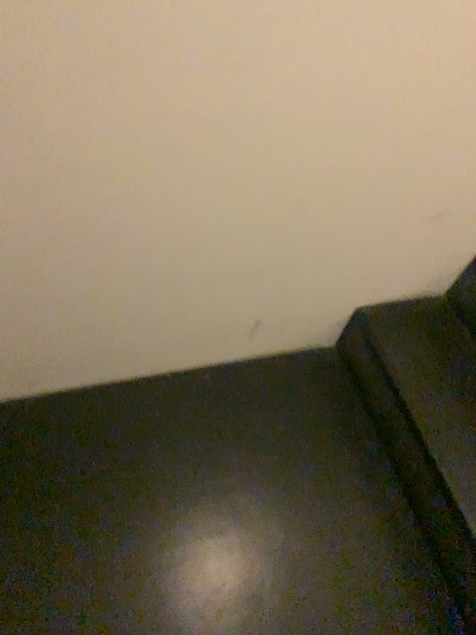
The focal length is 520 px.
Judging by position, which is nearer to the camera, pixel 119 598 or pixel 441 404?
pixel 119 598

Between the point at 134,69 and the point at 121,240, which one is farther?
the point at 121,240

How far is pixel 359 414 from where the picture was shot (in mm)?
1360

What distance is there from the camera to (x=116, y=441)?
47.7 inches

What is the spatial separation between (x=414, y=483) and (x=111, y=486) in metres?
0.68

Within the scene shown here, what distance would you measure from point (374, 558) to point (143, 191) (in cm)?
92

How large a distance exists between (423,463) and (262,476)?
1.19 ft

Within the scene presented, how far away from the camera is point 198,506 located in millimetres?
1154

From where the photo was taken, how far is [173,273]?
1019mm

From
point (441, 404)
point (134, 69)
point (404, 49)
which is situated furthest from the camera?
point (441, 404)

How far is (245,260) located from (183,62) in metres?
0.45

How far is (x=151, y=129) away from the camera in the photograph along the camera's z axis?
74 centimetres

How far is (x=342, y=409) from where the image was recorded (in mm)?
1363

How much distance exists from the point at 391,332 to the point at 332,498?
0.43 meters

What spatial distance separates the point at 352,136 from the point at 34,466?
0.94 m

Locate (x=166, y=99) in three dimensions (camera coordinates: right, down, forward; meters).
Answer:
(-0.10, -0.29, 0.71)

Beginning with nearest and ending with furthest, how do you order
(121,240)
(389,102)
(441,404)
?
(389,102) → (121,240) → (441,404)

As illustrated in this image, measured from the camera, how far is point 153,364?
129cm

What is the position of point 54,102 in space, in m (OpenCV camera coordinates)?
(-0.23, -0.27, 0.67)

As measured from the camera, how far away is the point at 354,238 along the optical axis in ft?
3.59

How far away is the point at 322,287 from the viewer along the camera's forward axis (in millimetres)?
1214

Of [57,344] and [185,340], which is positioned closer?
[57,344]

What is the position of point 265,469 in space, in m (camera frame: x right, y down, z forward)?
(0.07, 0.37, 1.23)
